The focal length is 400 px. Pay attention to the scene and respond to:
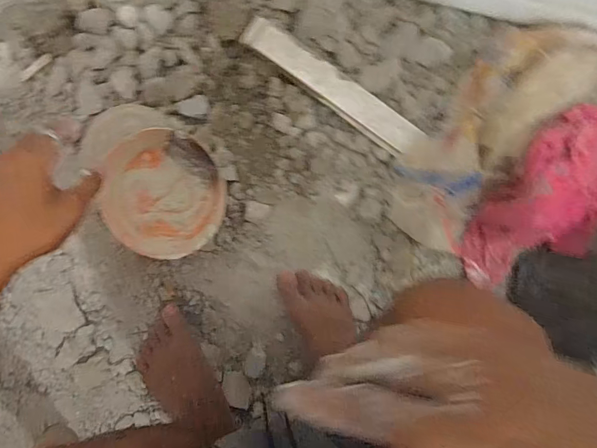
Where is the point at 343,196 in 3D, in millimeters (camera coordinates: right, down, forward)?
(70, -44, 655)

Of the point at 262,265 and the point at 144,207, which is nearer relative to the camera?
the point at 144,207

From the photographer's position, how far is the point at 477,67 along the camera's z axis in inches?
24.91

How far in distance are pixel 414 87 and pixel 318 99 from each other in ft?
0.516

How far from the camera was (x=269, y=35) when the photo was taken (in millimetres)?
584

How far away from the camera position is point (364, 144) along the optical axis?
0.637m

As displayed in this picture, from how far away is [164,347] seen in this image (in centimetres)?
61.0

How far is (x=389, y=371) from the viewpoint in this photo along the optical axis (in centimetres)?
20.2

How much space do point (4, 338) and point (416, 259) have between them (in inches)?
25.90

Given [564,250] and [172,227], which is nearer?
[172,227]

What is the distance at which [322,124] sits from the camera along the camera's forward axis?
2.063 ft

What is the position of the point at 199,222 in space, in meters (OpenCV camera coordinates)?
(-0.149, -0.003, 0.583)

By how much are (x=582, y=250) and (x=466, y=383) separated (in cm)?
61.9

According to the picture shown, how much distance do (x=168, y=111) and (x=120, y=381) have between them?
1.394ft

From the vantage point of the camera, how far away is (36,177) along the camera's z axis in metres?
0.304

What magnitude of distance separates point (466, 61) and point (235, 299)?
0.520m

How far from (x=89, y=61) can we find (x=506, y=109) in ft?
2.026

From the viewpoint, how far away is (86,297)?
590 millimetres

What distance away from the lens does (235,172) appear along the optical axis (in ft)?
1.987

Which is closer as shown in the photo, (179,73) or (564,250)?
(179,73)

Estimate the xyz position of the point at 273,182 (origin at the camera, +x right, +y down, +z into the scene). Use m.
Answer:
(-0.042, -0.067, 0.633)
